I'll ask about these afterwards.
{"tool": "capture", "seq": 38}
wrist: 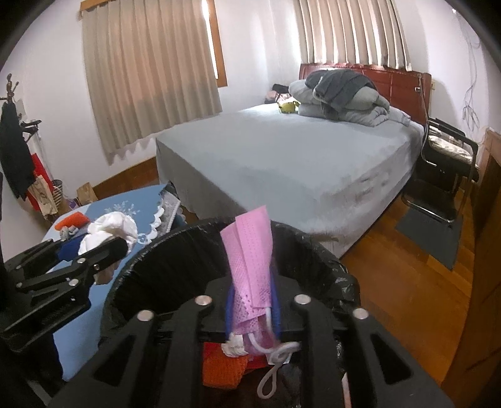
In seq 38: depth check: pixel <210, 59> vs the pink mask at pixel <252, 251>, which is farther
Pixel <210, 59>
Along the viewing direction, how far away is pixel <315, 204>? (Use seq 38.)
0.464 m
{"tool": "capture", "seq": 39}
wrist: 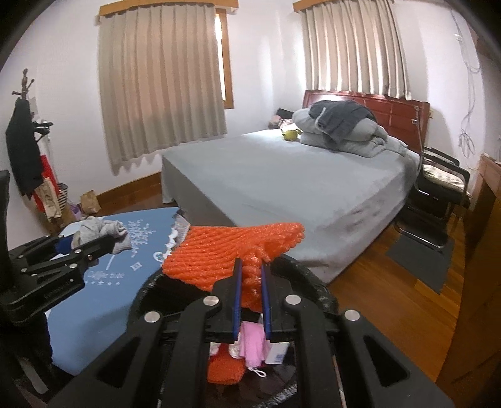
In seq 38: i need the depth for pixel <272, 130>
1.016 m
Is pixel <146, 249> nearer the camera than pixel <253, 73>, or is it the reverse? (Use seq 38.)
Pixel <146, 249>
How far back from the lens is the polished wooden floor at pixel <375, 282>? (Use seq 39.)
0.818 m
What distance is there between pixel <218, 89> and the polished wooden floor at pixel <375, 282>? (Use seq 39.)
2.566 m
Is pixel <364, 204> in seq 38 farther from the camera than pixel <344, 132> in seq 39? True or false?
False
